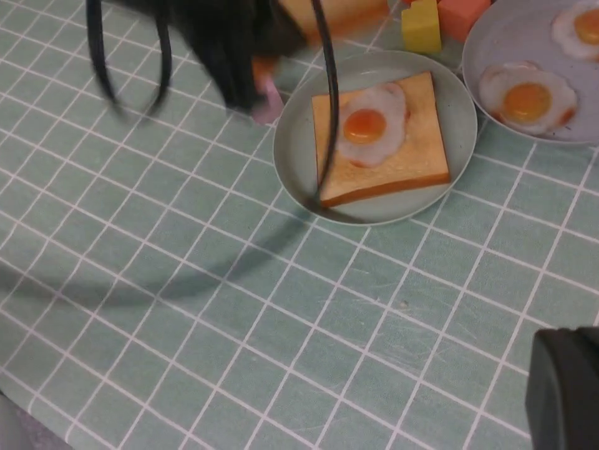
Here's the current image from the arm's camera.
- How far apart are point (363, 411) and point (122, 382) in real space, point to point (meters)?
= 0.210
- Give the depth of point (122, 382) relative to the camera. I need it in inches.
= 19.4
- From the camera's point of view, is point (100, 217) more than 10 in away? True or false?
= True.
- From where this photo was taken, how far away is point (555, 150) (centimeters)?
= 46.9
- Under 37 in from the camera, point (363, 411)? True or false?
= True.
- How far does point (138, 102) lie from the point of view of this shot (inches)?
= 25.1
